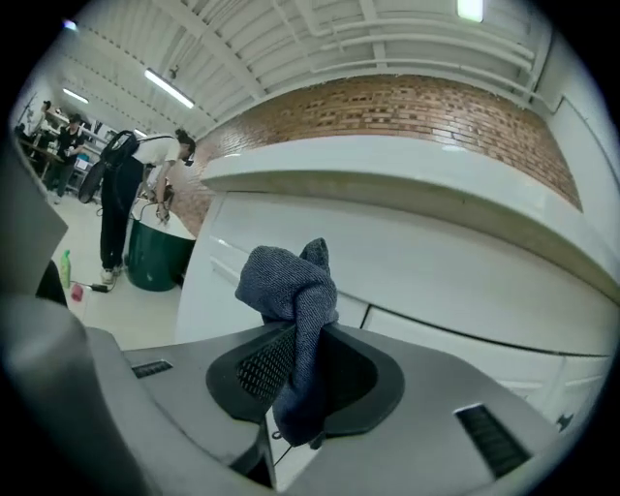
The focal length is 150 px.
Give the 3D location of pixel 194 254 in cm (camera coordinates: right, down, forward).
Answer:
(-27.2, 2.0, 29.5)

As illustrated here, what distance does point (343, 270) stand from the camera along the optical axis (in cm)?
15.0

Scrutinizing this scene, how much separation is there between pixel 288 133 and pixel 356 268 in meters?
1.403

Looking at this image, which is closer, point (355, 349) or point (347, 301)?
point (355, 349)

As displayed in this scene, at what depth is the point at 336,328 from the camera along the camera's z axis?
88 millimetres

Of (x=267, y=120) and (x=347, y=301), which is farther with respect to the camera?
(x=267, y=120)

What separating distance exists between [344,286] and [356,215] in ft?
0.255

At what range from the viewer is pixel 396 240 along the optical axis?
0.437 feet

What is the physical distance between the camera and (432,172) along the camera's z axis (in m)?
0.094

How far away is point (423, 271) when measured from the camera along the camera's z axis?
11.7 cm

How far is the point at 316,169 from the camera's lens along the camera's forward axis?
140 millimetres

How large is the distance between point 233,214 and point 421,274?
0.957ft

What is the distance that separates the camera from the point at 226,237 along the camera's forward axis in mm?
247

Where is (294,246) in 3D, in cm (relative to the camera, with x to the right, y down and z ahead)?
(-1.8, 0.1, 18.0)

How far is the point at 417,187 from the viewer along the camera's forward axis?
0.351ft

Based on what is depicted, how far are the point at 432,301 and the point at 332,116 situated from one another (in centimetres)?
134.8

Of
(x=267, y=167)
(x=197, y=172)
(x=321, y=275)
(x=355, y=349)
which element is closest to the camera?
(x=355, y=349)
